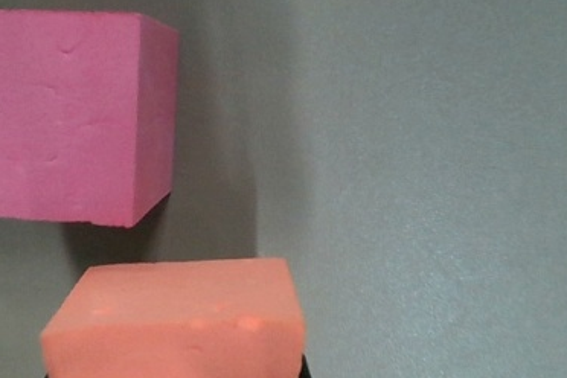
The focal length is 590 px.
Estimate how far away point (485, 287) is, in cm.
21.5
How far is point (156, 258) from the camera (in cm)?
22.8
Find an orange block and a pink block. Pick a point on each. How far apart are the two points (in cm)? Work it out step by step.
Orange block: at (174, 358), depth ≈ 13.5 cm
Pink block: at (55, 101), depth ≈ 15.9 cm
Difference across the image ≈ 7.0 cm
Depth difference = 15.9 − 13.5 = 2.4 cm
Total distance = √(difference across the image² + depth difference²) = √(7.0² + 2.4²) = 7.4 cm
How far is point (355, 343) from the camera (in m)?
0.223
